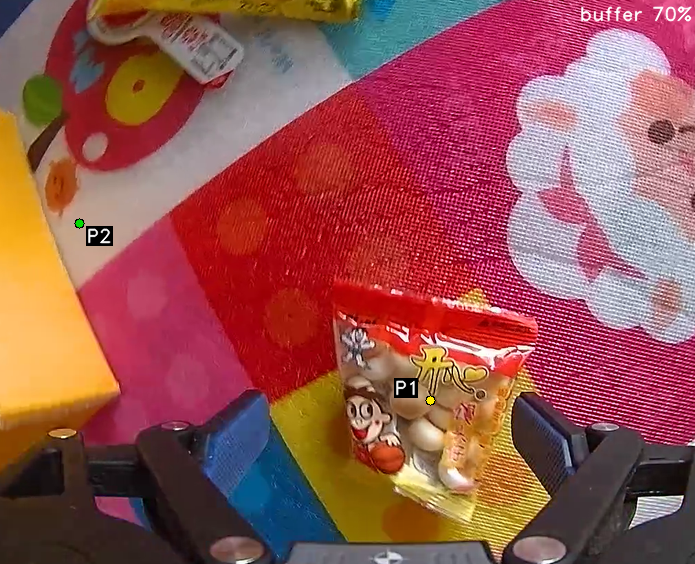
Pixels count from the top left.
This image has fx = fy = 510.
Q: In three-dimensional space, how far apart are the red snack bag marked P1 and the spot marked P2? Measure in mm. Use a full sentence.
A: The segment joining the red snack bag marked P1 and the spot marked P2 has a length of 200mm.
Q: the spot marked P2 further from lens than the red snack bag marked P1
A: yes
